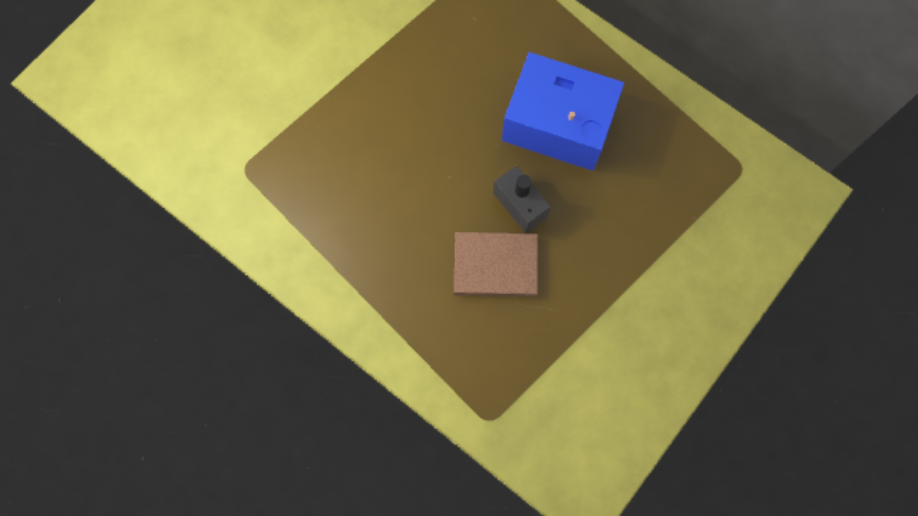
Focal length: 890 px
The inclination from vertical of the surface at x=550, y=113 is 90°.
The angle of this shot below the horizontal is 74°.
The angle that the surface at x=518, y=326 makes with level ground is 0°.
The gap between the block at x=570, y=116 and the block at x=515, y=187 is 4.1 cm.
